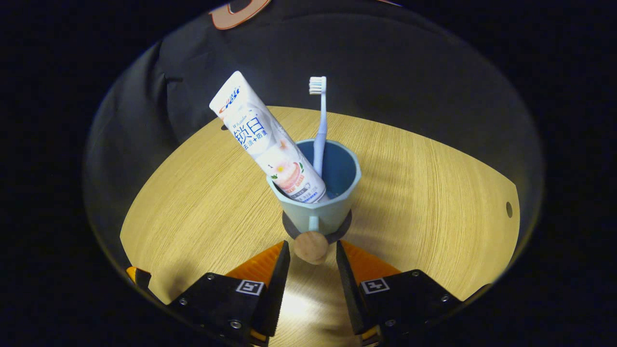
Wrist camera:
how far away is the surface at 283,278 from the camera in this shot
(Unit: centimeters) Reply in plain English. From the viewpoint of this photo, the surface at 283,278 is 8.8 cm away.
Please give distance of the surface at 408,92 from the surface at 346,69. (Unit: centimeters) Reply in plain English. The Euclidean distance from the surface at 408,92 to the surface at 346,69 measures 14.7 cm.
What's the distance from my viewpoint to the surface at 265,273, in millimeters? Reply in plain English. The z-distance from the camera to the surface at 265,273 is 79 mm.
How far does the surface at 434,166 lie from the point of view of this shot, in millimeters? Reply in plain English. The surface at 434,166 is at a depth of 235 mm.
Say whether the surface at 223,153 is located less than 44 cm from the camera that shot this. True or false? true
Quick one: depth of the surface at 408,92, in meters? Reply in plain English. The estimated depth of the surface at 408,92 from the camera is 0.235 m.
